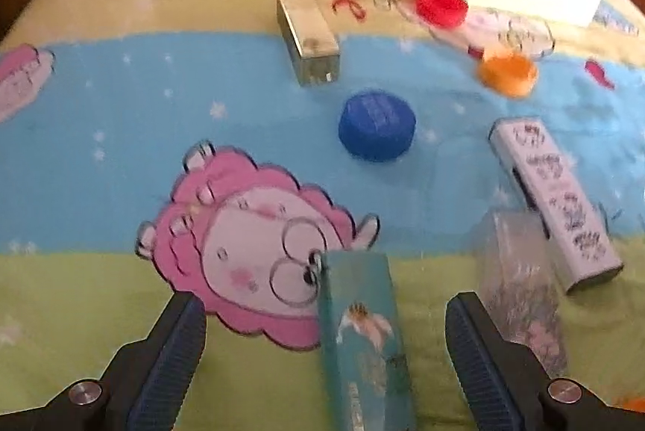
**Which is at a greater distance from the camera, the red cap at pixel [438, 6] or the blue cap at pixel [376, 128]?**
The red cap.

**What does the blue cap at pixel [376, 128] measure across? (Unit: inches)**
1.1in.

**How far apart are the red cap at pixel [438, 6] and the blue cap at pixel [376, 128] in real space, point to point? (Unit: inches)**
5.1in.

